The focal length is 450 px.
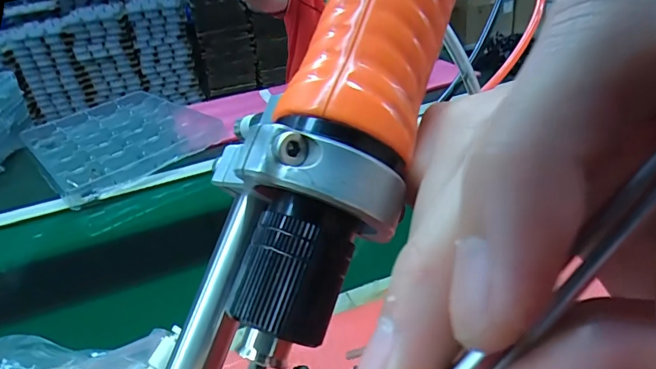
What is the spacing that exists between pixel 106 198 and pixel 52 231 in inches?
3.96

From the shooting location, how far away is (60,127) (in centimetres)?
107.9

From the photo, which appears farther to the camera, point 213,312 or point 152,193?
point 152,193

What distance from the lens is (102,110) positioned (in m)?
1.12

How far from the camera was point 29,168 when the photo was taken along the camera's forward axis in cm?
94.0

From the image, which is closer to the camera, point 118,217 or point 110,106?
point 118,217

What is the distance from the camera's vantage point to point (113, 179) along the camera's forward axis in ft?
2.66

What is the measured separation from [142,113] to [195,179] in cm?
34.7

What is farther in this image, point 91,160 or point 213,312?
point 91,160

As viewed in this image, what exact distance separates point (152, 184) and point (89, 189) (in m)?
0.10

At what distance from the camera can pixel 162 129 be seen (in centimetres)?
95.3

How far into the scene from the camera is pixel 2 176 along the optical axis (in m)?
0.93

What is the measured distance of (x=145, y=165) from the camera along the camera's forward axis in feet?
2.73

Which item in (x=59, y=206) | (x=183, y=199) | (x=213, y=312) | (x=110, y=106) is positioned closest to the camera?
(x=213, y=312)

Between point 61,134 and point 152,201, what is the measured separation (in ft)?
1.31

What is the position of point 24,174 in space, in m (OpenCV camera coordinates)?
(-0.620, -0.021, 0.924)

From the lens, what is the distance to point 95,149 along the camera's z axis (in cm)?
93.0

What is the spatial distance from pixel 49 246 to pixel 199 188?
0.28 metres

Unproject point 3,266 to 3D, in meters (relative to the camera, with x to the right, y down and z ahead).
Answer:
(-0.603, 0.151, 0.839)

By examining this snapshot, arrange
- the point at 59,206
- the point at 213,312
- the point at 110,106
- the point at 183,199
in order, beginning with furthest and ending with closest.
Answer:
the point at 110,106 > the point at 183,199 > the point at 59,206 > the point at 213,312

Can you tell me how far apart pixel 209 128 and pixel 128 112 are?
0.29m

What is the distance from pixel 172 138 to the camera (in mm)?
936

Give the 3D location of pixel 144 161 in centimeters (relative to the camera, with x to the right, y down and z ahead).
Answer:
(-33.8, -4.3, 83.1)
